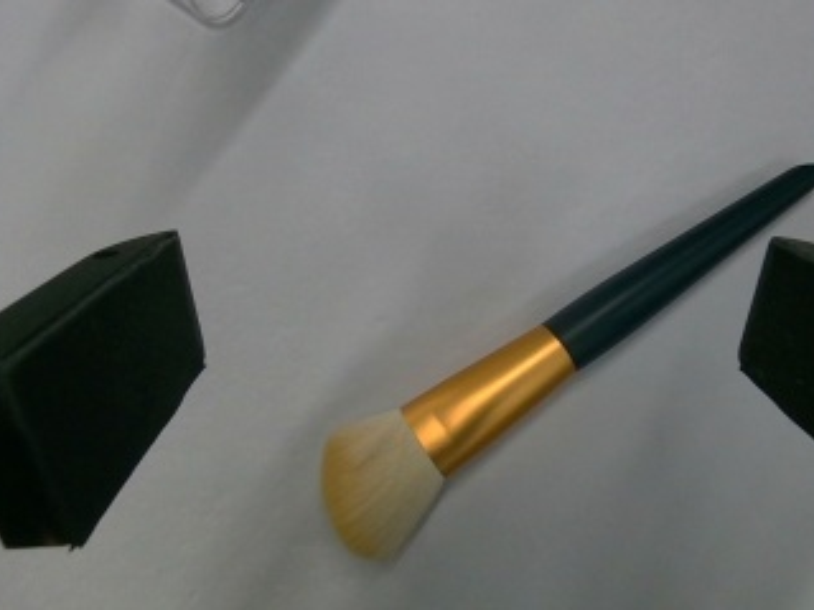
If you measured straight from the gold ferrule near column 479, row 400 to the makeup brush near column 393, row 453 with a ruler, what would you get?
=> roughly 27 mm
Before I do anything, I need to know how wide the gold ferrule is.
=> roughly 18 mm
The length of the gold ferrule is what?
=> roughly 45 mm
